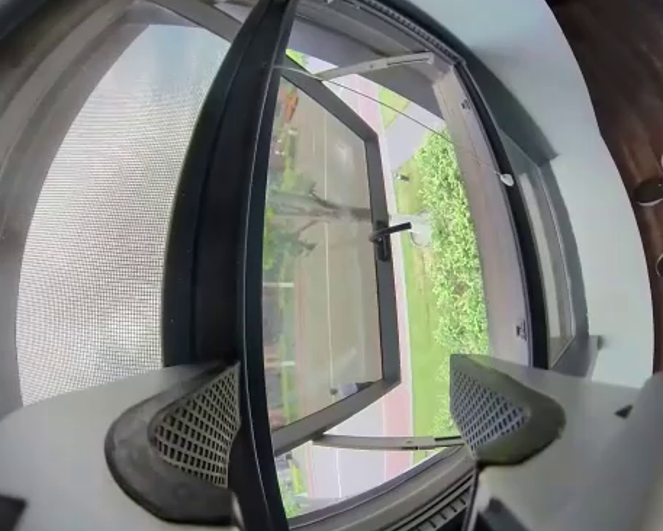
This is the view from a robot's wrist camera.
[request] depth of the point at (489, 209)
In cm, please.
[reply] around 35.8 cm
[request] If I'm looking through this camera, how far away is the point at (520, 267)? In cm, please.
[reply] around 29.0 cm
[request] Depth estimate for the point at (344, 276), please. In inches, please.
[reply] around 19.9 in
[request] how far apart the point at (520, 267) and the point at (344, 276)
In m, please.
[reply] around 0.355 m
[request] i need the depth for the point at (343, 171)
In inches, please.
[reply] around 22.3 in
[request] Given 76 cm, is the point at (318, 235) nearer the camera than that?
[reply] yes
